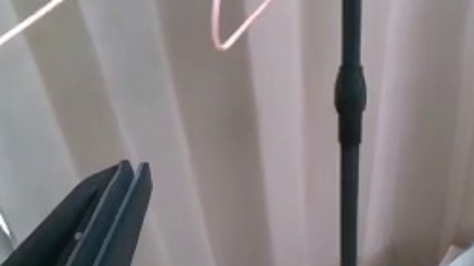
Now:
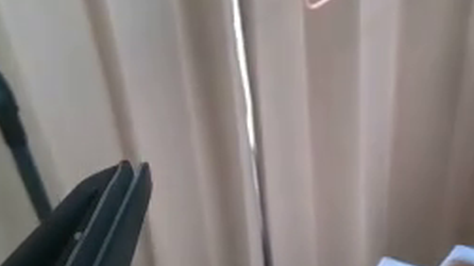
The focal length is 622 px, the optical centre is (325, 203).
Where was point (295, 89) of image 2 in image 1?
[50, 171]
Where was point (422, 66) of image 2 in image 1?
[208, 118]
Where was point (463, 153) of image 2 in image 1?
[284, 203]
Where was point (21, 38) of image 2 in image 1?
out of view
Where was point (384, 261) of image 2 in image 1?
out of view
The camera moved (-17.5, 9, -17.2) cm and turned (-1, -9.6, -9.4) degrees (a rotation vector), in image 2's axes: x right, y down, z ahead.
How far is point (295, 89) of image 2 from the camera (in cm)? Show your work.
Match in image 1: (50, 171)
Lens distortion: small
Without the rotation = (50, 171) rotated by (1, 9.6, 9.4) degrees = (175, 128)
Shift in x = 175 − 295 = -120 px
Pixels from centre = 175 − 325 = -150 px
Depth = (focal length × move right − pixels from centre × move ahead) / shift = (622 × (-17.5) − (-150) × (-17.2)) / (-120) = (-10885 − 2580) / (-120) = -13465 / (-120) = 112.2 cm
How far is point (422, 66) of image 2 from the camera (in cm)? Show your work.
Match in image 1: (208, 118)
Lens distortion: small
Without the rotation = (208, 118) rotated by (1, 9.6, 9.4) degrees = (329, 99)
Shift in x = 329 − 422 = -93 px
Pixels from centre = 329 − 325 = 4 px
Depth = (focal length × move right − pixels from centre × move ahead) / shift = (622 × (-17.5) − 4 × (-17.2)) / (-93) = (-10885 − (-68.8)) / (-93) = -10816.2 / (-93) = 116.3 cm
